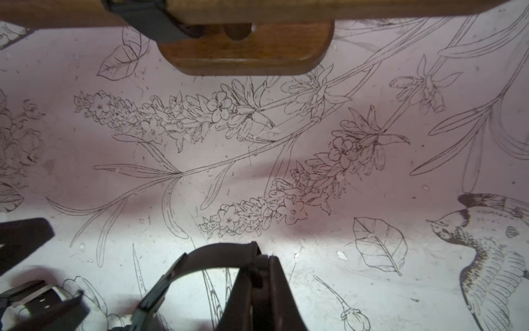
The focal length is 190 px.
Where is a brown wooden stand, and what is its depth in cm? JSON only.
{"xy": [280, 50], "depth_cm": 12.7}
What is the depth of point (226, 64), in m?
0.134
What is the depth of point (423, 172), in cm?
13.5
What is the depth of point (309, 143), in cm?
14.4
